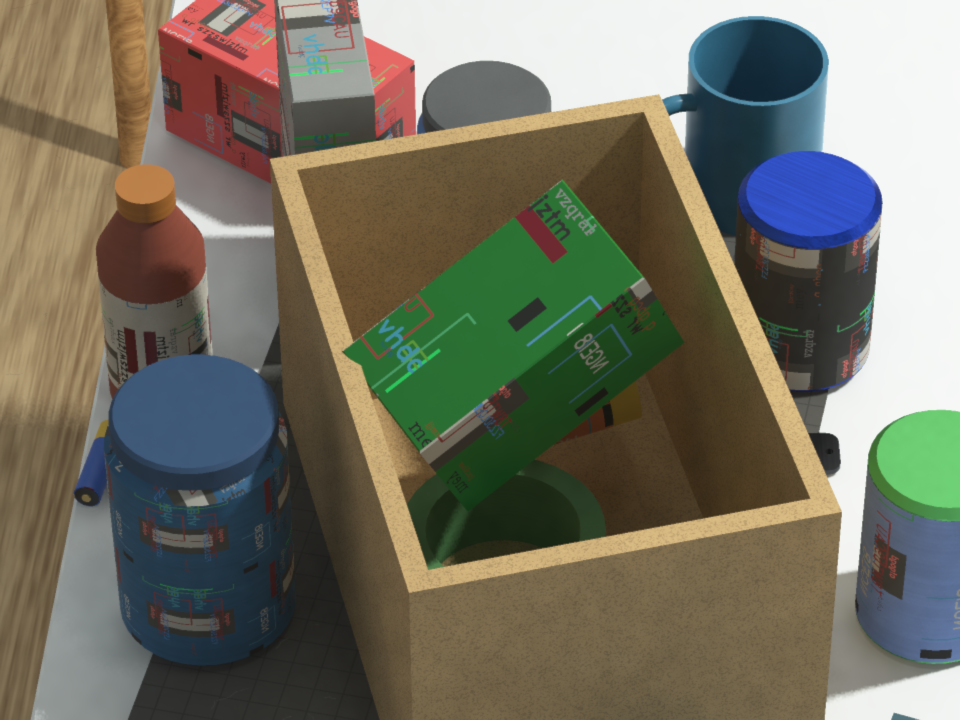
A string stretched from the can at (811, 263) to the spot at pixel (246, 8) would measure 0.38 m.
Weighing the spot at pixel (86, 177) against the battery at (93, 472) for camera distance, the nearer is the battery at (93, 472).
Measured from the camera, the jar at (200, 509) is 1.85 m away.
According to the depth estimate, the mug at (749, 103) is 2.09 m from the camera.
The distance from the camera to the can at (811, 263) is 2.00 m.
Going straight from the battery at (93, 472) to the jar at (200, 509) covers 0.18 m.
